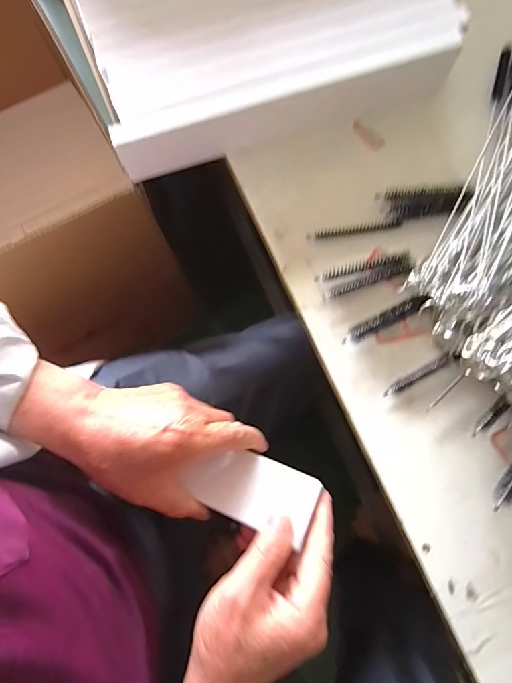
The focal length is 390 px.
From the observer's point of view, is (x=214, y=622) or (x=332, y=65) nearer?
(x=214, y=622)

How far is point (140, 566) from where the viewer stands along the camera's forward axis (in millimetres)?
334

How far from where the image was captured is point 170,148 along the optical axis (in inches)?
13.42

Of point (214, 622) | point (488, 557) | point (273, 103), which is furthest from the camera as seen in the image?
point (273, 103)

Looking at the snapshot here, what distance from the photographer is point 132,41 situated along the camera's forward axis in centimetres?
34.0

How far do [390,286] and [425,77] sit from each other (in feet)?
0.661

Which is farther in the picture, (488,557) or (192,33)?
(192,33)

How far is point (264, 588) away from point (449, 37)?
1.499 ft

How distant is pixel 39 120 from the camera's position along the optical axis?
2.848 ft

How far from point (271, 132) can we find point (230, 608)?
1.252ft

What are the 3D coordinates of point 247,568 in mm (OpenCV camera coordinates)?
(-6, 158, 277)

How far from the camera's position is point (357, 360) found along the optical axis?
0.329m

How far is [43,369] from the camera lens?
0.299m

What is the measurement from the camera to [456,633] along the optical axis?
0.938ft

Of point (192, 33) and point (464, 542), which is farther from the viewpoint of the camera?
point (192, 33)

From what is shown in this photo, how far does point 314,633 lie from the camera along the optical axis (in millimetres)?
259

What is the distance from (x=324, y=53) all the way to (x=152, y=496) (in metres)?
0.389

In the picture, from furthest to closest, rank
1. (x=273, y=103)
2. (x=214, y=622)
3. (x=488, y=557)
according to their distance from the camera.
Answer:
(x=273, y=103) > (x=488, y=557) > (x=214, y=622)

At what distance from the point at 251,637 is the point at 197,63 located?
0.435m

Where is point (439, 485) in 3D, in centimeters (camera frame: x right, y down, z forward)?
(14.3, 11.2, 30.8)

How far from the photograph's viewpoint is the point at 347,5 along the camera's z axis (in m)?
0.342

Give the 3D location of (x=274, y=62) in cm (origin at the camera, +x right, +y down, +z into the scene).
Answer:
(1.5, -23.6, 33.0)

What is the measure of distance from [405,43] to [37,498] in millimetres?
452
